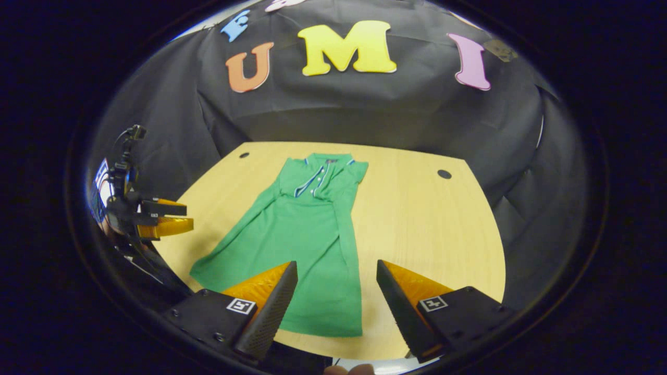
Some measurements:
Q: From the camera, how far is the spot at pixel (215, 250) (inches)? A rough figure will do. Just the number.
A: 12
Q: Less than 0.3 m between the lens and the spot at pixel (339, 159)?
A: no
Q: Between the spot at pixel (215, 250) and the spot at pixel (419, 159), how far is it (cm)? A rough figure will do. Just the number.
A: 74
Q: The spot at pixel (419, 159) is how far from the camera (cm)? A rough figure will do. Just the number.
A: 58
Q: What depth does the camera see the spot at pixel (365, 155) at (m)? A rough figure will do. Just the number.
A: 0.61
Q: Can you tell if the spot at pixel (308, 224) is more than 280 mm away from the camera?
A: yes
